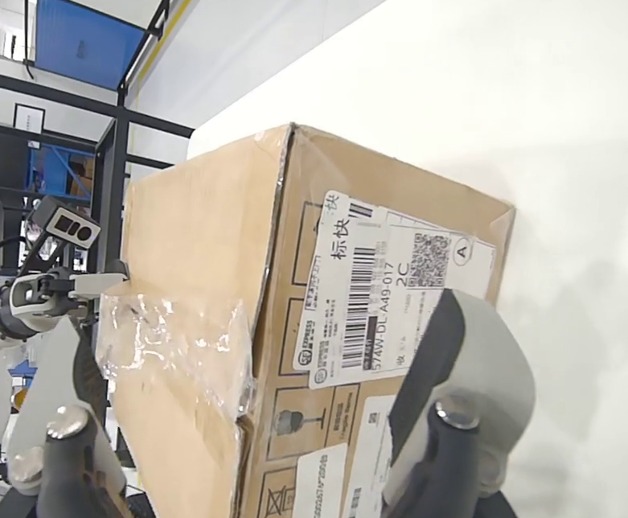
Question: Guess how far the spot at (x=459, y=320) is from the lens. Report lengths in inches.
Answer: That's 3.9 in.

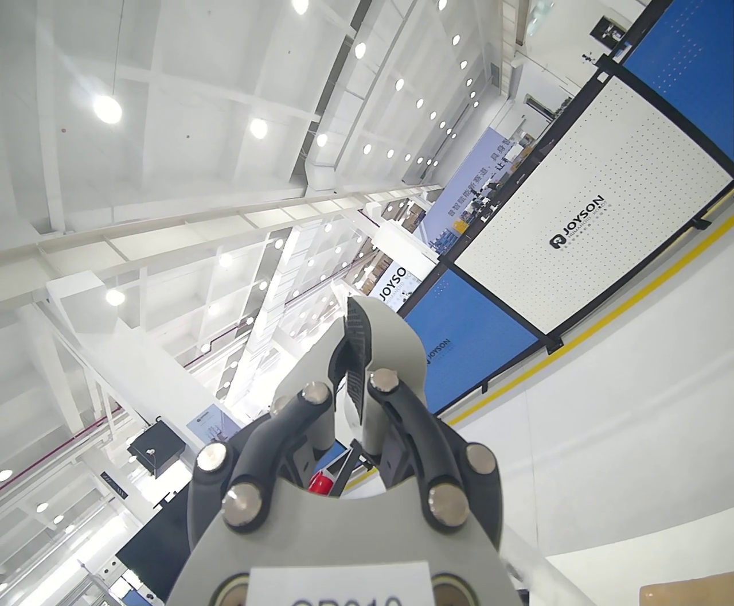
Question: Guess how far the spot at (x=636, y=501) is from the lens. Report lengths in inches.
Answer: That's 40.3 in.

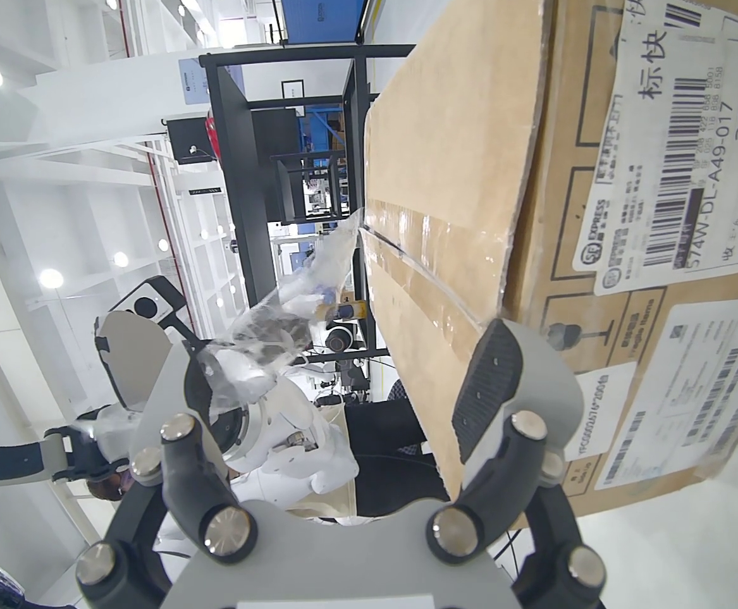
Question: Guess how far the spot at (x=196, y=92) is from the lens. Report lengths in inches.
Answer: That's 131.7 in.

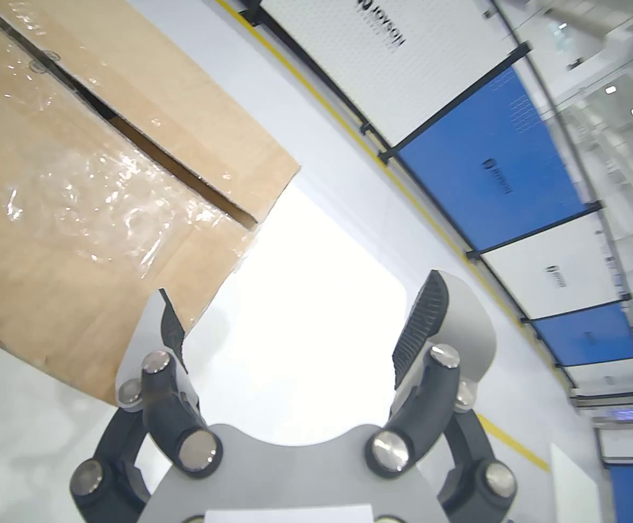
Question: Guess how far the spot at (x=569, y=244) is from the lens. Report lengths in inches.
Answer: That's 96.4 in.

